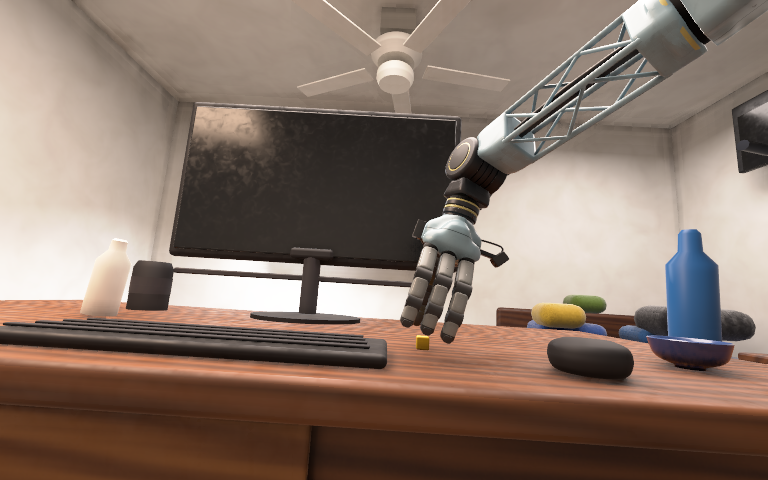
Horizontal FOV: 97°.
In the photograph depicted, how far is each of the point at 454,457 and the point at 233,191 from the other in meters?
1.033

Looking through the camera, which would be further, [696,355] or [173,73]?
[173,73]

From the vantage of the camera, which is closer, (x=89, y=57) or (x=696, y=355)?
(x=696, y=355)

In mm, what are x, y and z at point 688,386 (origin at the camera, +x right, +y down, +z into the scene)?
(371, 178, 419)

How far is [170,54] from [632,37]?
3633 millimetres

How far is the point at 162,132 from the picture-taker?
3514 mm

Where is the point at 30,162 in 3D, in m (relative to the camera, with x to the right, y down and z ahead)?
(-2.317, -0.508, 2.254)

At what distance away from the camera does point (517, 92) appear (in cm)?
320.6

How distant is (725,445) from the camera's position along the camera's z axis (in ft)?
1.069

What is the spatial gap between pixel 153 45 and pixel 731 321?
15.952ft

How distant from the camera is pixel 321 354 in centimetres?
40.3

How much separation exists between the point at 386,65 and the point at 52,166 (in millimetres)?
2422

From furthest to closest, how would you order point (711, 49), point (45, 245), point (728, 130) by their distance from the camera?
1. point (728, 130)
2. point (711, 49)
3. point (45, 245)

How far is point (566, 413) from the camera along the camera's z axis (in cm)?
33.1

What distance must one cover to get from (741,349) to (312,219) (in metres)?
3.698

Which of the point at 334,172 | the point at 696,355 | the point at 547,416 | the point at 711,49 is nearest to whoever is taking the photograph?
the point at 547,416

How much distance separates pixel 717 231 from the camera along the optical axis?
3072 mm

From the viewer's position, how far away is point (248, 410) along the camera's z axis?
0.332 metres

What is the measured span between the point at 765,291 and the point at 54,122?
538.6 centimetres

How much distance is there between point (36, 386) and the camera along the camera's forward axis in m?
0.337

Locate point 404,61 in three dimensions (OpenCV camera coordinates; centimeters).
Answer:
(14.2, -123.6, 238.2)

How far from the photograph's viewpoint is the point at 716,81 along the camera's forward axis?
288.8cm

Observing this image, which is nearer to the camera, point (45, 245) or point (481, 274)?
point (45, 245)
